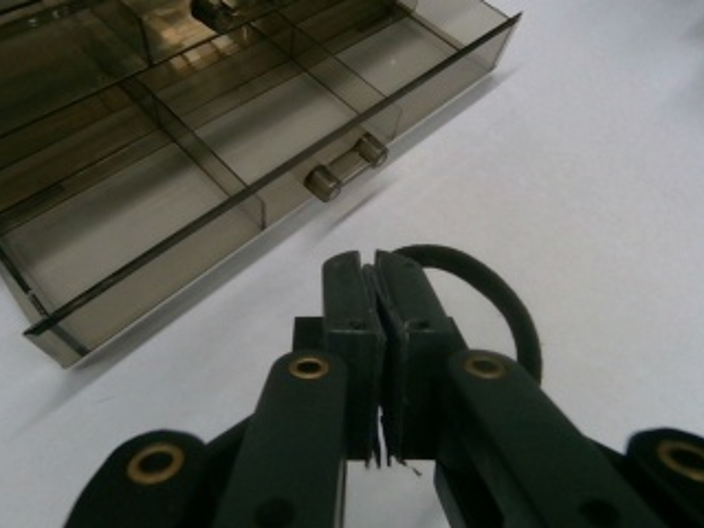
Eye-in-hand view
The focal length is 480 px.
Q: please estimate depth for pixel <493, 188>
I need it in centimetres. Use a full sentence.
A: From the look of it, pixel <493, 188> is 20.8 cm from the camera.
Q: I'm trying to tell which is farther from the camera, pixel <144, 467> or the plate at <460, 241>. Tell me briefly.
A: I don't see the plate anywhere in the frame.
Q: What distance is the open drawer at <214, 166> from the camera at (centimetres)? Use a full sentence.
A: The camera's distance to the open drawer at <214, 166> comes out to 18.3 cm.
